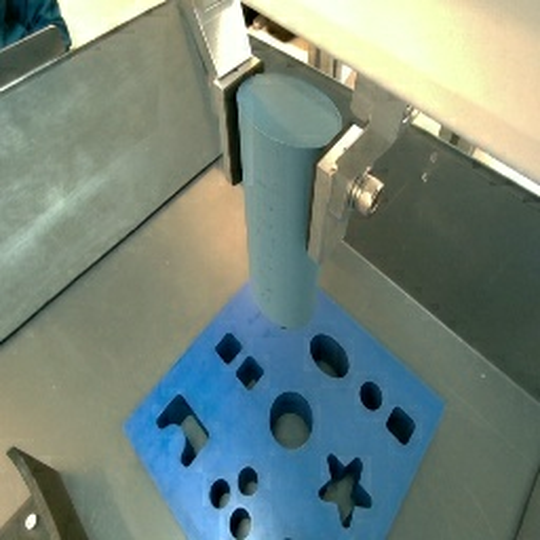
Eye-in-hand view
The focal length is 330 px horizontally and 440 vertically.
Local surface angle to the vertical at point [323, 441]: 90°
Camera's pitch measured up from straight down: 37°
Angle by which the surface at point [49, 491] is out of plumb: 1°
